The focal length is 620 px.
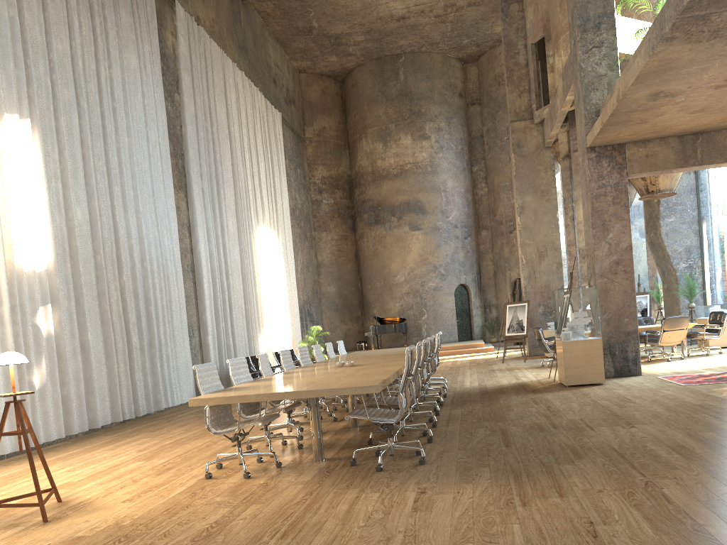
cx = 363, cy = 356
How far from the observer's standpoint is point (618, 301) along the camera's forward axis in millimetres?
10406

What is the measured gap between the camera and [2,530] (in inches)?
177

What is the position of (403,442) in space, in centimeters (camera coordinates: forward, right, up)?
(563, 36, -77)

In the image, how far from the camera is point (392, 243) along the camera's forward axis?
80.3ft

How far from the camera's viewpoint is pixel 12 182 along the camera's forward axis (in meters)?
8.06

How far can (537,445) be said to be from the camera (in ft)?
18.7

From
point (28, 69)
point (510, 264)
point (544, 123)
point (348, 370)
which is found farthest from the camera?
point (510, 264)

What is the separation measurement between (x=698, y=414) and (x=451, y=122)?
20.5 m

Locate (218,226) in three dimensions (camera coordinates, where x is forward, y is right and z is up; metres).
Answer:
(14.71, -3.42, 3.09)

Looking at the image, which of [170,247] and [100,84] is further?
[170,247]

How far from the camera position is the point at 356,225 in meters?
26.1

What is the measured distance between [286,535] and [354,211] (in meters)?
23.6

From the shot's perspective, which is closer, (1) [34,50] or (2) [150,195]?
(1) [34,50]

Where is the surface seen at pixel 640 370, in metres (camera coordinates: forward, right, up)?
(10.41, 4.61, -0.22)

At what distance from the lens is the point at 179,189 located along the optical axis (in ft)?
43.7

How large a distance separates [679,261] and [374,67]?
1419cm

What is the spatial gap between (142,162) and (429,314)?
574 inches

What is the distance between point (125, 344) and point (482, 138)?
64.1 ft

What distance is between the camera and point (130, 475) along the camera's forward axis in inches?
238

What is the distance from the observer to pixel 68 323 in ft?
29.5

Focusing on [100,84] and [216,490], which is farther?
[100,84]

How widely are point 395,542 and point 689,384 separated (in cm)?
689

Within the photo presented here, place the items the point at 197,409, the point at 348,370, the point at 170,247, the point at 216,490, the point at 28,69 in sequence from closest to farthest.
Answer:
1. the point at 216,490
2. the point at 348,370
3. the point at 28,69
4. the point at 197,409
5. the point at 170,247
